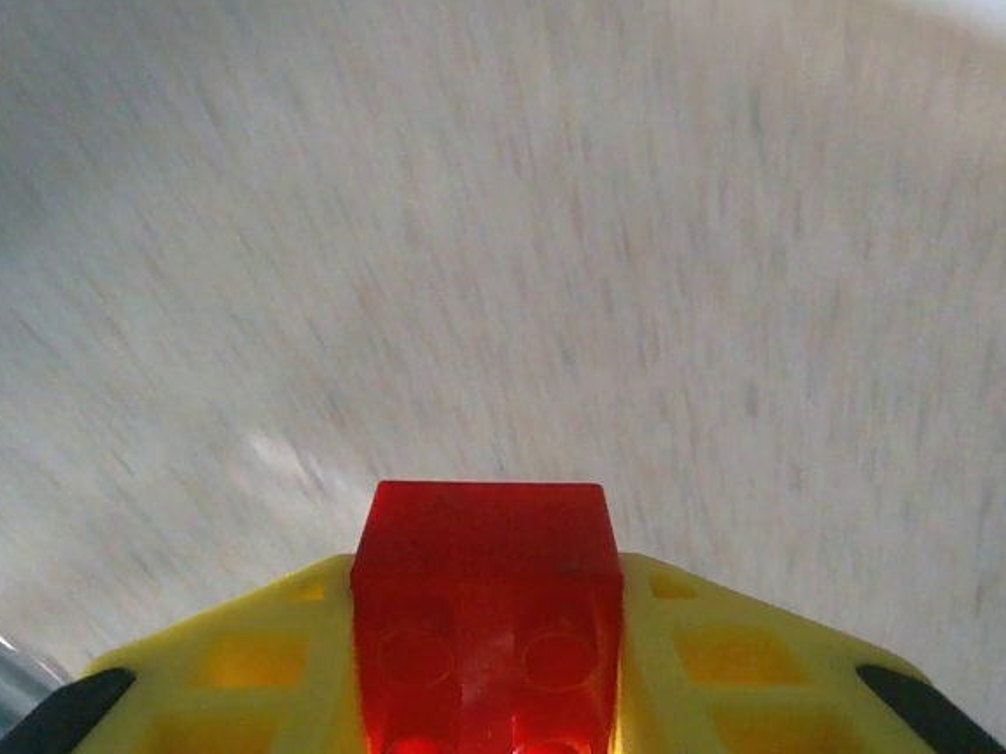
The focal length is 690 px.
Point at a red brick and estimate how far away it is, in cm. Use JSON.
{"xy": [489, 571], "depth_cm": 7.6}
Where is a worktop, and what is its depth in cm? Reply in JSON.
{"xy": [443, 179], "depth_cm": 19.4}
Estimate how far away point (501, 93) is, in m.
0.189
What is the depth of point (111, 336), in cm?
21.6
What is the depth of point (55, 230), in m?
0.217
